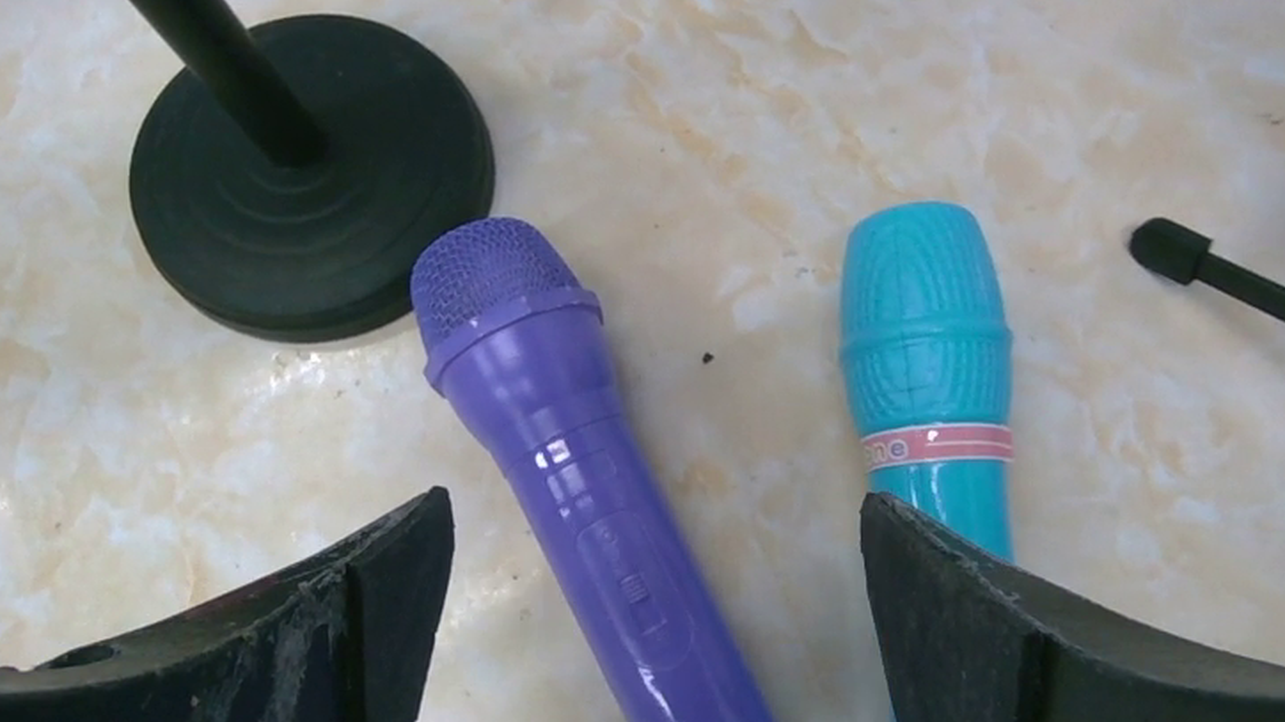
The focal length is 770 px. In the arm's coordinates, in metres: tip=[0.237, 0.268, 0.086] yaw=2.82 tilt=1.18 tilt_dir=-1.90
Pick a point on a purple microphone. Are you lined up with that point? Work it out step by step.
Purple microphone: pixel (607, 545)
Where the gripper would land if it went straight down: (653, 542)
Gap right in the picture ≈ -0.011 m
Gap up in the picture ≈ -0.001 m
Picture right, in the arm's axes = (cos(yaw), sin(yaw)) = (cos(2.82), sin(2.82)) = (-0.949, 0.316)
Picture up, in the arm's axes = (-sin(yaw), cos(yaw)) = (-0.316, -0.949)
Move = gap right × picture right + gap up × picture up = -0.011 × (-0.949, 0.316) + (-0.001) × (-0.316, -0.949) = (0.011, -0.003) m
New position = tip + move = (0.237, 0.268) + (0.011, -0.003) = (0.248, 0.265) m
Length of the move = √(0.011² + (-0.003)²) = 0.011 m
Lined up (within 0.02 m)? 0.011 < 0.02, so yes
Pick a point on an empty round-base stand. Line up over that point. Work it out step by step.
Empty round-base stand: pixel (306, 172)
Where the gripper would land if it went straight down: (653, 542)
Gap right in the picture ≈ -0.105 m
Gap up in the picture ≈ 0.109 m
Picture right, in the arm's axes = (cos(yaw), sin(yaw)) = (cos(2.82), sin(2.82)) = (-0.949, 0.316)
Picture up, in the arm's axes = (-sin(yaw), cos(yaw)) = (-0.316, -0.949)
Move = gap right × picture right + gap up × picture up = -0.105 × (-0.949, 0.316) + 0.109 × (-0.316, -0.949) = (0.065, -0.137) m
New position = tip + move = (0.237, 0.268) + (0.065, -0.137) = (0.302, 0.131) m
Length of the move = √(0.065² + (-0.137)²) = 0.152 m
Already lined up (within 0.02 m)? 0.152 ≥ 0.02, so no
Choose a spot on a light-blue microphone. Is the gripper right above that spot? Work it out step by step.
Light-blue microphone: pixel (927, 350)
Where the gripper would land if it went straight down: (653, 542)
Gap right in the picture ≈ 0.067 m
Gap up in the picture ≈ 0.046 m
Picture right, in the arm's axes = (cos(yaw), sin(yaw)) = (cos(2.82), sin(2.82)) = (-0.949, 0.316)
Picture up, in the arm's axes = (-sin(yaw), cos(yaw)) = (-0.316, -0.949)
Move = gap right × picture right + gap up × picture up = 0.067 × (-0.949, 0.316) + 0.046 × (-0.316, -0.949) = (-0.078, -0.022) m
New position = tip + move = (0.237, 0.268) + (-0.078, -0.022) = (0.159, 0.246) m
Length of the move = √((-0.078)² + (-0.022)²) = 0.081 m
Lined up (within 0.02 m)? 0.081 ≥ 0.02, so no
